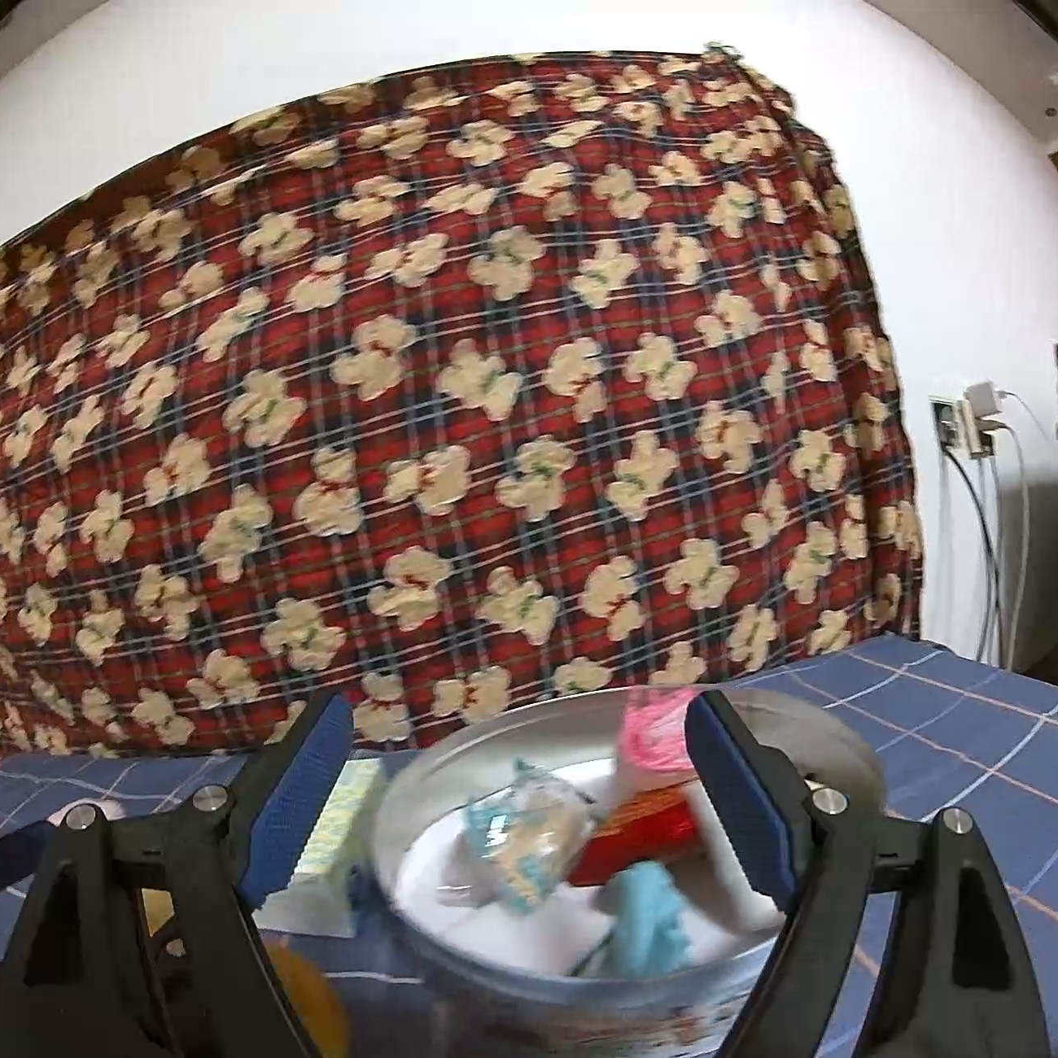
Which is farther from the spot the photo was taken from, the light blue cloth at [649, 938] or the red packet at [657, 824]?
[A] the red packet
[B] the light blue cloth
A
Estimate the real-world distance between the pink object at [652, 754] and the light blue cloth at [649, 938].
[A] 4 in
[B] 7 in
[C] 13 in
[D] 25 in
A
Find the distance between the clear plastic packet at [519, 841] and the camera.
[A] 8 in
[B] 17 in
A
